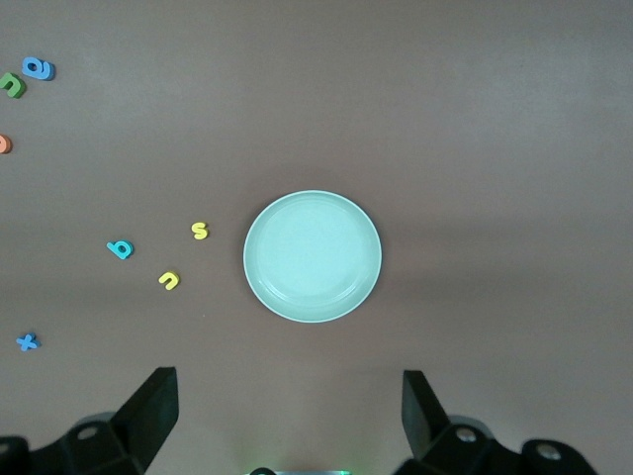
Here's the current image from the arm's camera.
- How far is the spot at pixel 43,304 from where the picture was taken? [cm] Number only.
= 57.5
- How far from the spot at pixel 257,140 is the spot at pixel 317,365? [cm] Number only.
= 36.4
- Between the spot at pixel 257,140 and the spot at pixel 317,365, what's closest to the camera?
= spot at pixel 257,140
- What's the straight distance from the spot at pixel 359,187 over to the spot at pixel 140,298? [cm] Number only.
= 36.9
- In the actual world, the spot at pixel 43,304 is how far from the spot at pixel 349,61? [cm] Number only.
= 57.3
